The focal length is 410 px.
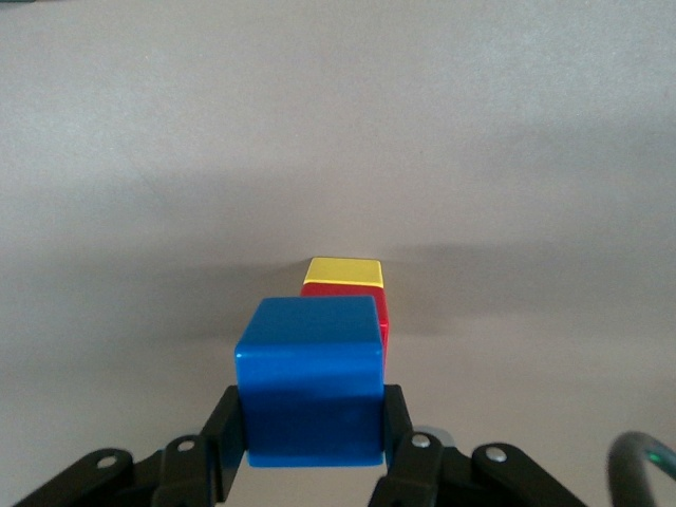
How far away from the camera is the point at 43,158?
11.24 inches

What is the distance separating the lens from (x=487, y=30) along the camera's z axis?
9.79 inches

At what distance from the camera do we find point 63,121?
277 millimetres

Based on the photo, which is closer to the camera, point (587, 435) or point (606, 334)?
point (606, 334)

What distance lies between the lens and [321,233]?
0.290m

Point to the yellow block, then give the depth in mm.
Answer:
(343, 273), 266 mm

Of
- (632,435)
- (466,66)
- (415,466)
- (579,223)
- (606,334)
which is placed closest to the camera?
(415,466)

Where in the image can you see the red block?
[381, 317]

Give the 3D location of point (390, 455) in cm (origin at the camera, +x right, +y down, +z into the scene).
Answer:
(1.5, 6.1, 12.4)

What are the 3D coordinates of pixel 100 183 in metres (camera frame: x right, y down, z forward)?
(-0.170, -0.051, 0.288)

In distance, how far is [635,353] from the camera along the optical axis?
306mm

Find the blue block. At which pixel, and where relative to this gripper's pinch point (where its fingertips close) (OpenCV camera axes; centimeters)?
[308, 375], offset (0.0, -2.0, -2.8)

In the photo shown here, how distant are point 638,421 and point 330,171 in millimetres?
313

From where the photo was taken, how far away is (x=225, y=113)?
0.270m

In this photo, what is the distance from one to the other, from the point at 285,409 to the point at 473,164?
20.5 cm

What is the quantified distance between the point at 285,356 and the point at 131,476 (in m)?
0.053

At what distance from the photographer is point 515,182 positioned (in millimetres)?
274

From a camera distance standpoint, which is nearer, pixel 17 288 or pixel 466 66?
pixel 466 66

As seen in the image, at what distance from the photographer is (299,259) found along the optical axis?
29.7 cm

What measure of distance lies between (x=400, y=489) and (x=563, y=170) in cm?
25.1
